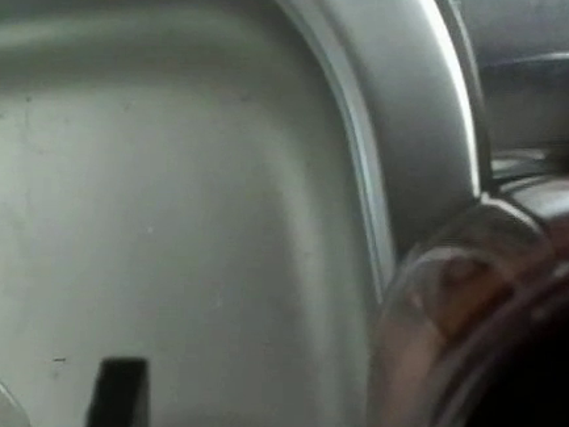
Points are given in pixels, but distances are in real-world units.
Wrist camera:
Find the distance between the point at 367,105 and the point at 478,167. Reply in plain English. Answer: Estimated: 3.1 cm.
hey which is further back, the point at 367,105 or the point at 142,55
Reply in plain English. Answer: It's the point at 142,55.
Along the viewing direction, how far away is the point at 478,167? Reply in plain English. Answer: Close to 24.0 cm.
The point at 514,132 to the point at 83,191, how far? Reply in plain English. Answer: roughly 17.6 cm
Report the depth value at the point at 255,355. Reply in plain English. Answer: Close to 40.6 cm.
Find the depth of the point at 83,191. Reply in plain English. Answer: Close to 40.8 cm.
Camera-to-point at 79,168 range? Reply in plain English. Answer: 40.7 cm, roughly.
The point at 142,55 from the point at 255,355, distance? Reply in plain English. Answer: The distance is about 13.2 cm.
